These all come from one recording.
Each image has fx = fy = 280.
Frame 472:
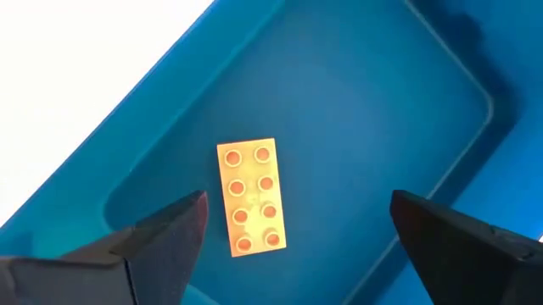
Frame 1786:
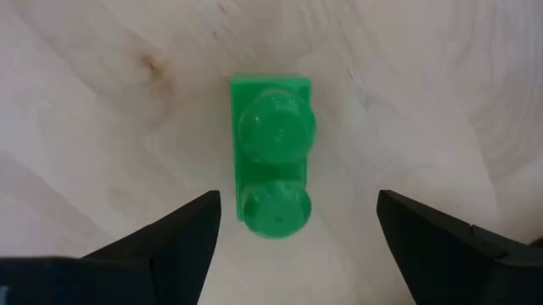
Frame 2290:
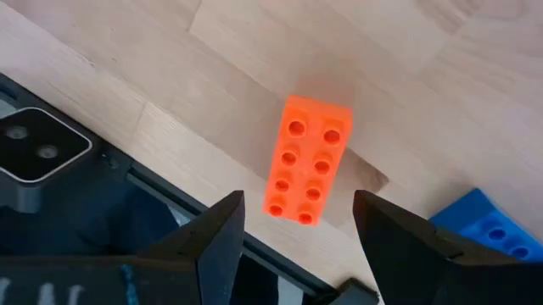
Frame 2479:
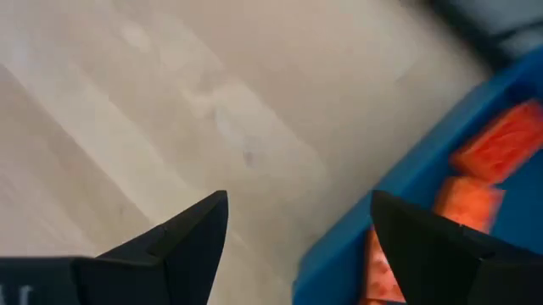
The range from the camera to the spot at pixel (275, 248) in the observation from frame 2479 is 22.1cm.
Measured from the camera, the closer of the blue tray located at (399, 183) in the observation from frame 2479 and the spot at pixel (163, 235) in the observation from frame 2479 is the spot at pixel (163, 235) in the observation from frame 2479.
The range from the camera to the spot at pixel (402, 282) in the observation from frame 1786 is 18.2cm.
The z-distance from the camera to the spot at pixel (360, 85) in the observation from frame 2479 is 22.9cm.
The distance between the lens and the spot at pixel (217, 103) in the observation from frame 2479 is 23.0cm.
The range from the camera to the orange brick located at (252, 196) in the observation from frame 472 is 14.8cm.
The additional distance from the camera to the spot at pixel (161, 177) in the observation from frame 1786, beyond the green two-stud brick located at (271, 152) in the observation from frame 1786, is 3.8cm.
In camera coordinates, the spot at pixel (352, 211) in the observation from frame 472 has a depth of 18.0cm.
